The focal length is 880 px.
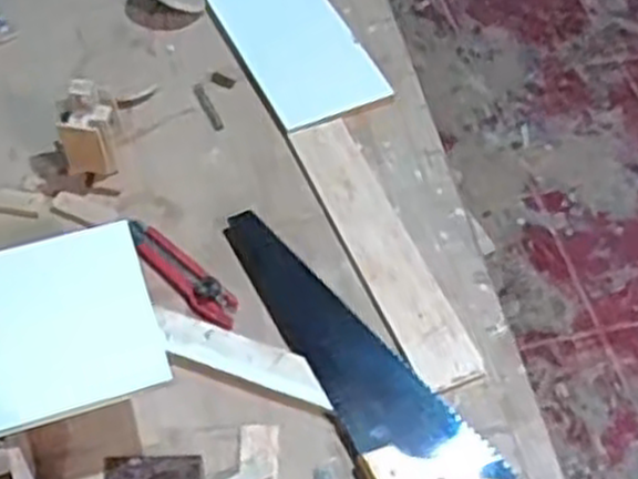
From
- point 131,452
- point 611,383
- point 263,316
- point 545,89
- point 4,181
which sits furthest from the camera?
point 545,89

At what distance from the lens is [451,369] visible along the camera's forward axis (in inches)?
30.94

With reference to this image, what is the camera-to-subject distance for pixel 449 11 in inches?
79.96

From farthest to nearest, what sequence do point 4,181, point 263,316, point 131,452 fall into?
point 4,181, point 263,316, point 131,452

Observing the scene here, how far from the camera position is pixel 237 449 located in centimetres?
74.1

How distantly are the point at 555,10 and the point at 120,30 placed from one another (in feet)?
4.272

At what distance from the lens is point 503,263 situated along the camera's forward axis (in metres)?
1.624

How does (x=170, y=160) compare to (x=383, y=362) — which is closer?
(x=383, y=362)

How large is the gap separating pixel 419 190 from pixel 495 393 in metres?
0.239

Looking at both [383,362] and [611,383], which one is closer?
[383,362]

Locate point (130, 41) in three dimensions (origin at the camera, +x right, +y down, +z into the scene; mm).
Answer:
(-220, -230, 1029)

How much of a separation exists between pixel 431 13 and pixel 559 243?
0.683 meters

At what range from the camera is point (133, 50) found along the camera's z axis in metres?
1.021

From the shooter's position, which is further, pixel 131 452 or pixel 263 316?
pixel 263 316

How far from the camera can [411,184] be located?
3.019 ft

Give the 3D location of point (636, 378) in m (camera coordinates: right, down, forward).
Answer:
(0.523, 0.229, 1.458)

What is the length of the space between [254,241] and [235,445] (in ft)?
0.689

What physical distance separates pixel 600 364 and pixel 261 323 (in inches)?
33.64

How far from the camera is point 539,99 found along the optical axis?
6.162ft

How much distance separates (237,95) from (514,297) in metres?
0.794

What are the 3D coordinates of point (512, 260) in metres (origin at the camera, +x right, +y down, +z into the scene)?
(0.354, 0.038, 1.622)

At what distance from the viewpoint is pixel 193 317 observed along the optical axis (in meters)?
0.806

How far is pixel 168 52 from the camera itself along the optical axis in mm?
1027
